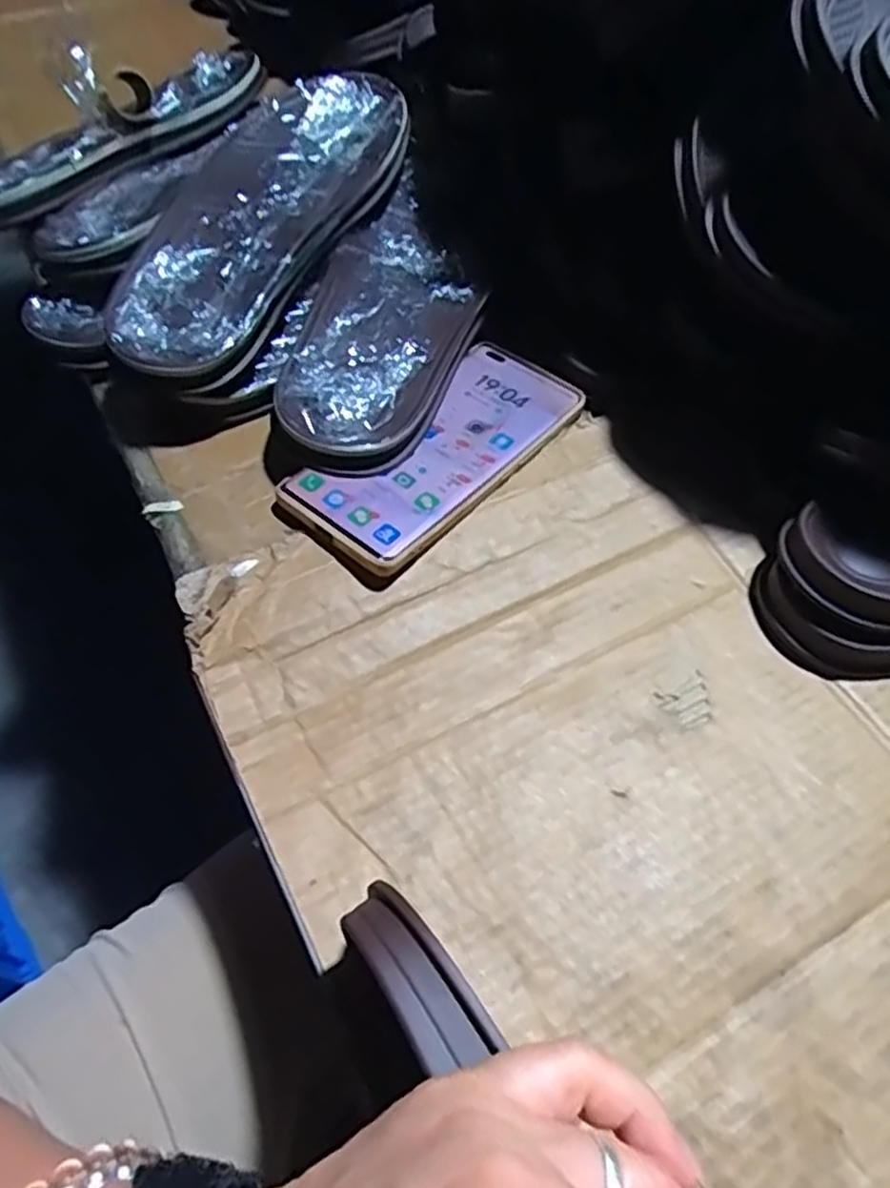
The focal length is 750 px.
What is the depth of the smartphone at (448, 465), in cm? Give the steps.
Edge pixels: (324, 549), (531, 365)
Actual span across the line of sight ≈ 14.3 cm
Span in pixels = √((531 - 324)² + (549 - 365)²) = 277 px
Distance = focal length · actual span / span in pixels = 750 · 14.3 / 277 = 38.7 cm
